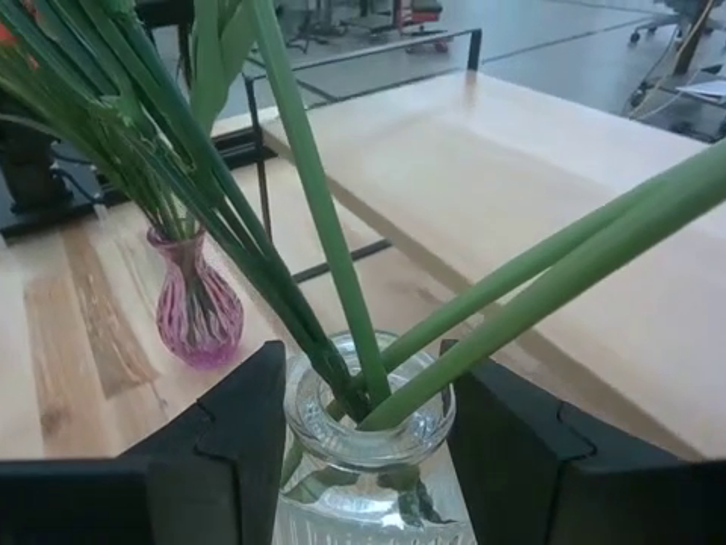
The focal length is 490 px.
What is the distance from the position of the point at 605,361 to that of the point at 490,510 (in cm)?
10.5

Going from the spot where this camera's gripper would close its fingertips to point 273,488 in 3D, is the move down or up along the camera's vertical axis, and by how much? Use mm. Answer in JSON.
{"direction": "down", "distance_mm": 18}

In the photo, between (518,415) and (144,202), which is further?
(144,202)

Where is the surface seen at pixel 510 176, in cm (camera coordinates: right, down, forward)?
(7.8, -5.1, 27.1)

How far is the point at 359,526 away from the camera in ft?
0.323

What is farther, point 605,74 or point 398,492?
point 605,74

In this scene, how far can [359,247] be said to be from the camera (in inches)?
18.83

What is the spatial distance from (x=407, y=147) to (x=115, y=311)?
0.283 meters

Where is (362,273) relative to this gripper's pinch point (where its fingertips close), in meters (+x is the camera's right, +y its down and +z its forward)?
(-0.002, -0.018, 0.336)

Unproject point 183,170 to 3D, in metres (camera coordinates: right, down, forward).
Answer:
(-0.030, -0.017, 0.080)

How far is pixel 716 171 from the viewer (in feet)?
0.211

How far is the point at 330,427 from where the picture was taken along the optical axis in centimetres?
9.6

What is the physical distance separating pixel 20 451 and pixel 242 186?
366 millimetres

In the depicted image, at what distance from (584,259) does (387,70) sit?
3.824 m

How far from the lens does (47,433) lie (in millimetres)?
308

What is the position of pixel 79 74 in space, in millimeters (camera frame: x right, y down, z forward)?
(-46, -32, 74)

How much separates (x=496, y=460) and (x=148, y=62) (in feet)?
0.270

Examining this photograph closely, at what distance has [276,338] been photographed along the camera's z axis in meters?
0.383

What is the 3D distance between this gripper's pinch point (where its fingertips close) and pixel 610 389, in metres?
0.094

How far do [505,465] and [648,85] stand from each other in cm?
352.6

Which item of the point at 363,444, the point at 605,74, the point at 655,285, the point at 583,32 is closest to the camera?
the point at 363,444

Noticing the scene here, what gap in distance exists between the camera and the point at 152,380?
0.345 meters

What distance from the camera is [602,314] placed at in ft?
0.607

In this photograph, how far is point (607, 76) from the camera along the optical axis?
3.277 m

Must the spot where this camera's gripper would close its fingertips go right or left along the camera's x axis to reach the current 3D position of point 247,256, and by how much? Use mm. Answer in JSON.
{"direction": "left", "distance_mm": 21}

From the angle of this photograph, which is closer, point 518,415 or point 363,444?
point 518,415

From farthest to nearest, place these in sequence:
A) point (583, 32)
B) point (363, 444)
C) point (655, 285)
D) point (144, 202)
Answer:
point (583, 32) → point (144, 202) → point (655, 285) → point (363, 444)
